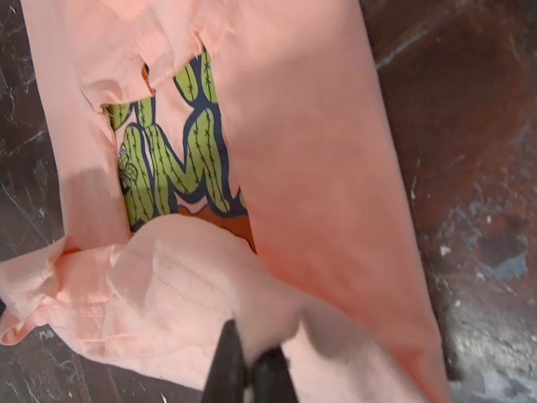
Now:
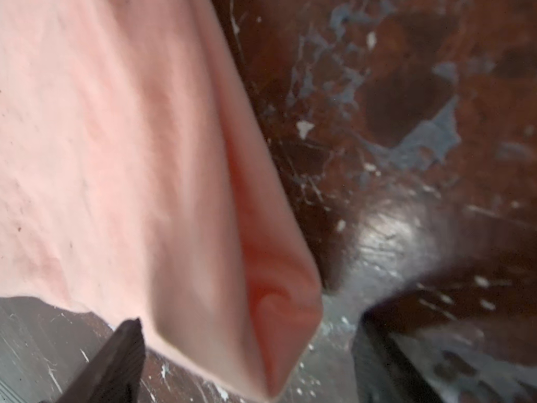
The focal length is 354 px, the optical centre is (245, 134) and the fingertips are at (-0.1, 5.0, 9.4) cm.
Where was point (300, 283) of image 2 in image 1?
[435, 353]
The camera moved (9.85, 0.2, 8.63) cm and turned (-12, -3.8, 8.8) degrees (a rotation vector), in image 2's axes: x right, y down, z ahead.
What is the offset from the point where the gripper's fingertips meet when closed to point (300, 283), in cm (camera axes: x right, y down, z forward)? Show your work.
In image 1: (435, 353)
Lens distortion: small
Without the rotation = (435, 353) rotated by (12, 3.8, -8.8) degrees = (472, 237)
Parallax in x = 472 - 300 = 172 px
Pixels from centre = 472 - 245 = 227 px
Depth = (focal length × move right - pixels from centre × move ahead) / parallax = (354 × 9.85 - 227 × 8.63) / 172 = (3486.9 - 1959.01) / 172 = 1527.89 / 172 = 8.9 cm
Right of the camera ≈ 1.4 cm
Down from the camera ≈ 3.5 cm
Offset = (right, down, depth) - fingertips = (1.4, 3.5, 8.9) - (-0.1, 5.0, 9.4) = (1.5, -1.5, -0.5) cm
Between the fingers? maybe
